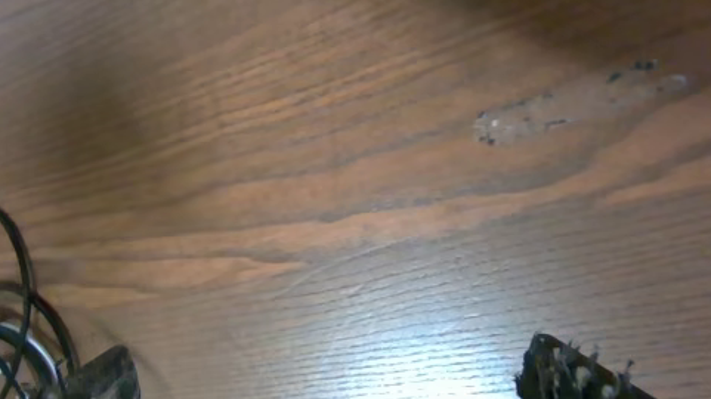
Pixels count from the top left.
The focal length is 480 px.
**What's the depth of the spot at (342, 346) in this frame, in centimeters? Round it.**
25 cm

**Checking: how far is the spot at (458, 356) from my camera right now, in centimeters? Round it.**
23 cm

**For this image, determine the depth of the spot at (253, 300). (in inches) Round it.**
10 in

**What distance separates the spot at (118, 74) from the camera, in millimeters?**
279 mm

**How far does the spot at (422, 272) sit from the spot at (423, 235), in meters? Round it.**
0.02 m

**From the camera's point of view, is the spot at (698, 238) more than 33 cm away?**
nope

